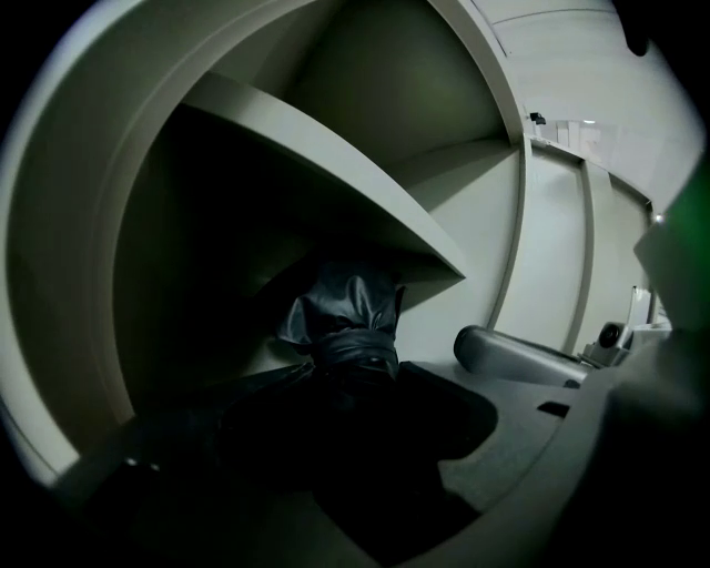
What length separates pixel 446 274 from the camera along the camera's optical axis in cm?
21.6

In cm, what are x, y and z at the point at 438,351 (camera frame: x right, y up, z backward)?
(10.8, -8.9, -19.6)

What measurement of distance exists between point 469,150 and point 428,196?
116 millimetres

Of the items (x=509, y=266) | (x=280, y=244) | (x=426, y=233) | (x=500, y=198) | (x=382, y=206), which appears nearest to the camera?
(x=382, y=206)

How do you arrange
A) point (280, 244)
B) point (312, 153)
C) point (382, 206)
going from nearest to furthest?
point (312, 153) → point (382, 206) → point (280, 244)

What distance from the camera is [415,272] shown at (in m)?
0.26

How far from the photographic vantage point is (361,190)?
82 millimetres

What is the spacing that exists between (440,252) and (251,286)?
40.1cm

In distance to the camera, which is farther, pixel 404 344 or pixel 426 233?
pixel 404 344

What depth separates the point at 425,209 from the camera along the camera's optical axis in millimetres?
269

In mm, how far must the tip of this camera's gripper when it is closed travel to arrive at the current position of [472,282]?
165

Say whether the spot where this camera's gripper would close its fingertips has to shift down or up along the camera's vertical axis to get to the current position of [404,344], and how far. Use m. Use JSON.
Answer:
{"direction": "down", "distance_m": 0.041}

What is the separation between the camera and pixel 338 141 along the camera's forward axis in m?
0.07

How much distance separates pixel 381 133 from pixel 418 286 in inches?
12.80

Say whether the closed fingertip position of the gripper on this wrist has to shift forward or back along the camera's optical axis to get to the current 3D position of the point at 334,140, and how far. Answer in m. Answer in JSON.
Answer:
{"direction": "back", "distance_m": 0.045}

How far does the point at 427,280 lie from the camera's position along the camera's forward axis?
238 millimetres

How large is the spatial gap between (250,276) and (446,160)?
485mm

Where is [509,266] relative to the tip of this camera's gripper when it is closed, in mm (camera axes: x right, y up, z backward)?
(162, 71, -37)

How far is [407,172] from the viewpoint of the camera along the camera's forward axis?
1.063 ft

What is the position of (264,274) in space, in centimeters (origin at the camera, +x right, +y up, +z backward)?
(-22.2, 2.0, -37.8)

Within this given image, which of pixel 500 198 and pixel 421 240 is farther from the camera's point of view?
pixel 500 198

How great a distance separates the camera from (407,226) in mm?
109

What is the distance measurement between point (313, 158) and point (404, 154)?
376 millimetres

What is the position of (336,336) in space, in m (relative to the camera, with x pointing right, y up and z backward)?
(-0.011, -0.031, -0.094)

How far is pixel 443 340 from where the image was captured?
196mm

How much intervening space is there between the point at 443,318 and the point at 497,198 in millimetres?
183

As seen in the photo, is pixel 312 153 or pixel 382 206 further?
pixel 382 206
